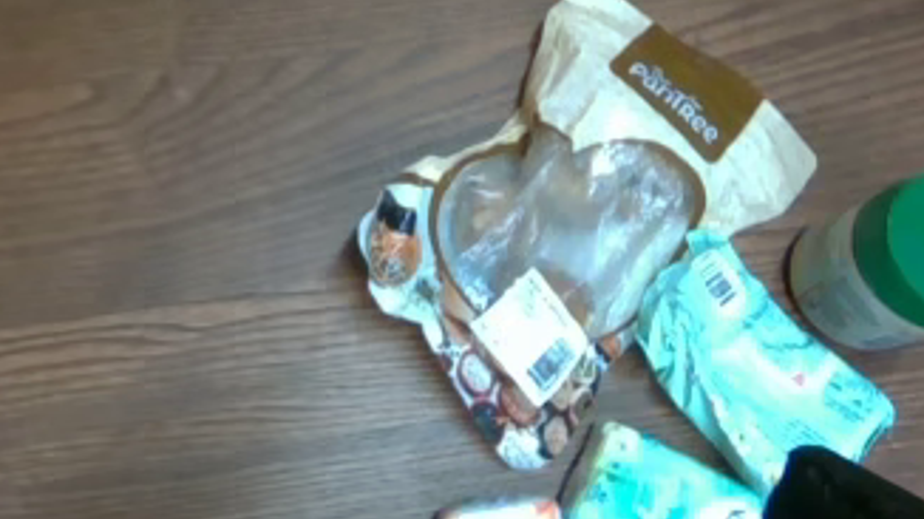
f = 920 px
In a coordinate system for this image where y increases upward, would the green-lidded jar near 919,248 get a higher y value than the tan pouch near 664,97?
no
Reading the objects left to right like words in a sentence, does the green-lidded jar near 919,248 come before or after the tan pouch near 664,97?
after
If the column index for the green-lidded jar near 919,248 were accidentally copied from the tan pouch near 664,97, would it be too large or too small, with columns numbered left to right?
too small
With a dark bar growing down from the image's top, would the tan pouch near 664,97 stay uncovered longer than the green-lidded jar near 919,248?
no
